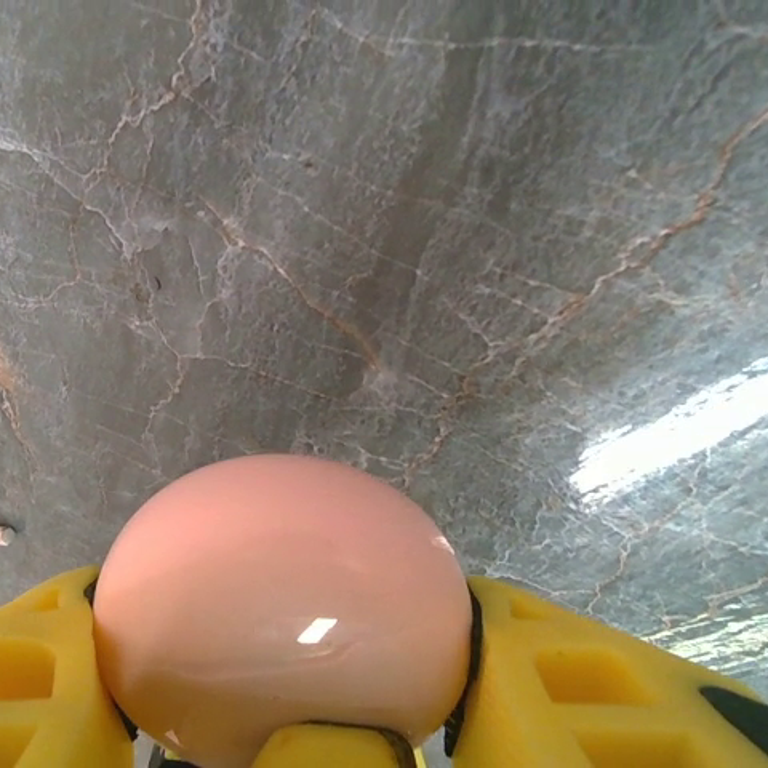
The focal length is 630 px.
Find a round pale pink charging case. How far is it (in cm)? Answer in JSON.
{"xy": [279, 591], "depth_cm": 6.9}
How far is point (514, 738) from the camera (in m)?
0.06
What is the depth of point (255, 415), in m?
0.13
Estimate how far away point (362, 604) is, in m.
0.07
